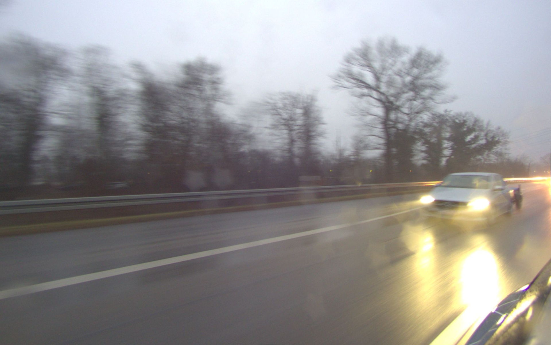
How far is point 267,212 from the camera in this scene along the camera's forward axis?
10300 mm

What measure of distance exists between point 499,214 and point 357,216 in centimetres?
420

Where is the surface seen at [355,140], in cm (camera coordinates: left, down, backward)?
(-1306, -430, -4471)

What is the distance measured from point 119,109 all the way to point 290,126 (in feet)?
98.3

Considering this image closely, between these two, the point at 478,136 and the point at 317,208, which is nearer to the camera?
the point at 317,208

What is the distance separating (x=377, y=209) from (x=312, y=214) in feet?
10.4

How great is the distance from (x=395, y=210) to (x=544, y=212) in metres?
5.35

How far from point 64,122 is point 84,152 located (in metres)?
7.20

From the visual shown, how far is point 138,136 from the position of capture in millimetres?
23454

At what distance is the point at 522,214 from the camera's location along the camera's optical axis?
9.88 metres

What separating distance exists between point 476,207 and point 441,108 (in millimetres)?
34547

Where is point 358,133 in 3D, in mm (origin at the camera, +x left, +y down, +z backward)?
(-13620, -5425, -44625)

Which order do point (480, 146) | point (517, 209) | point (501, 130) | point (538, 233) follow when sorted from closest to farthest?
point (538, 233) → point (517, 209) → point (501, 130) → point (480, 146)

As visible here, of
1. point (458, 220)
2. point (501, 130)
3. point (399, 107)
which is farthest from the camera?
point (501, 130)

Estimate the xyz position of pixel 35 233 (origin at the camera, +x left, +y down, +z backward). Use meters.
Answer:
(5.63, 1.46, -6.79)

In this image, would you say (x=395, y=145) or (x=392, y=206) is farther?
(x=395, y=145)

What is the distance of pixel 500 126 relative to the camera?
62206 millimetres

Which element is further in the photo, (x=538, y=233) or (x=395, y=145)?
(x=395, y=145)

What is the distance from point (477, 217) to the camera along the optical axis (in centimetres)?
806

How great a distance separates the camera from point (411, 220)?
8.75m

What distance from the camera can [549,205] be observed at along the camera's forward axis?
42.3 ft

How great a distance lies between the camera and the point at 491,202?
8104mm

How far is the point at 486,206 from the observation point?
8.02 metres
